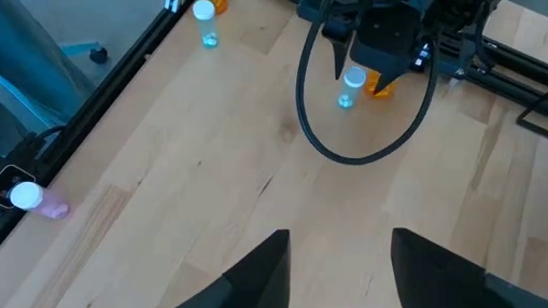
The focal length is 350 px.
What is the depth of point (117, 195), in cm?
41.9
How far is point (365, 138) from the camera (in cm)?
47.5
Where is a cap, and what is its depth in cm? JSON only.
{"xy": [354, 77], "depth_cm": 43.1}
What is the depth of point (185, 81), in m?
0.479
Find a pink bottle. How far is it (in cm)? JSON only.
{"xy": [33, 198], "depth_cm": 34.9}
